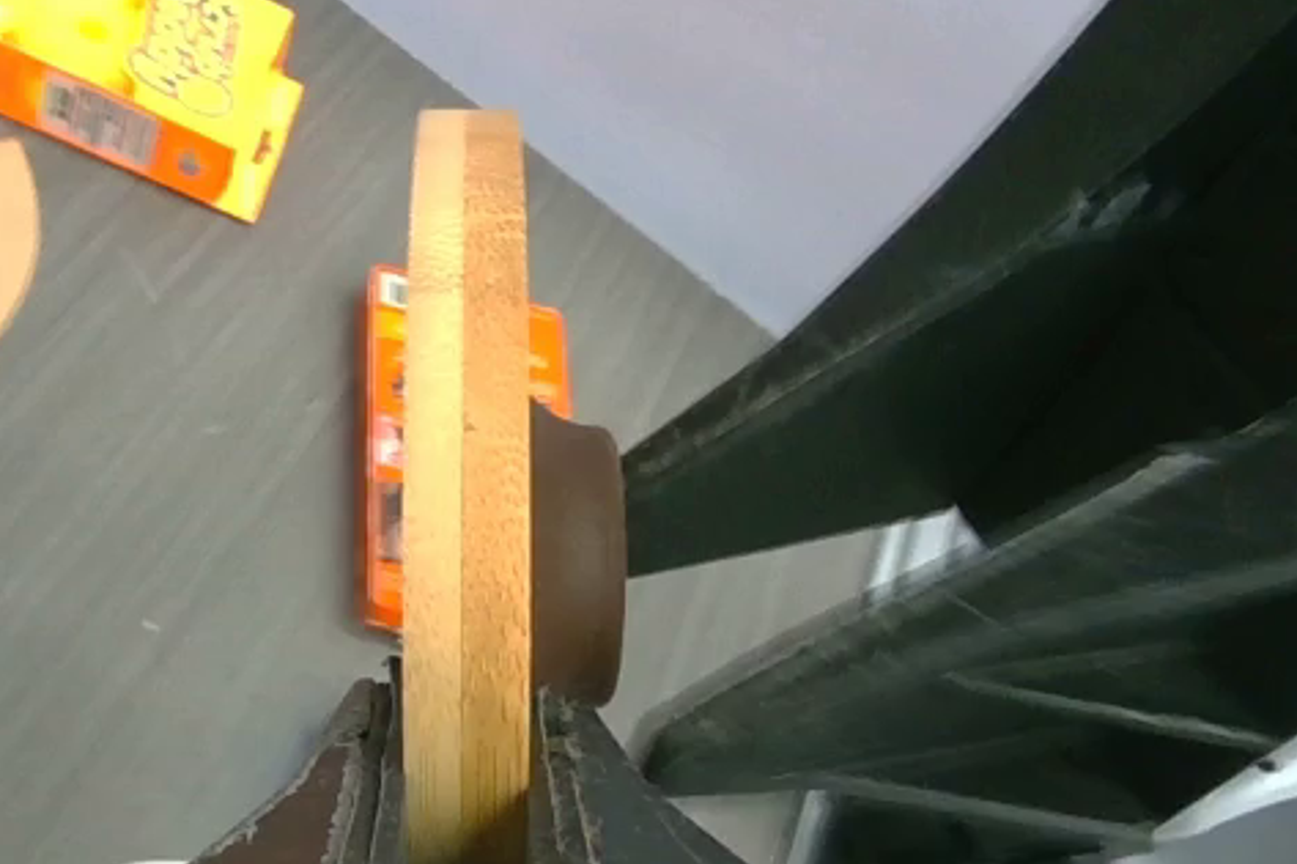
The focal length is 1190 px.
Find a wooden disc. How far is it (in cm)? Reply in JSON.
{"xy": [467, 218], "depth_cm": 11.8}
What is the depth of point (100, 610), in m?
0.455
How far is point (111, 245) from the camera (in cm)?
52.4
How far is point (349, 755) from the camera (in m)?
0.111
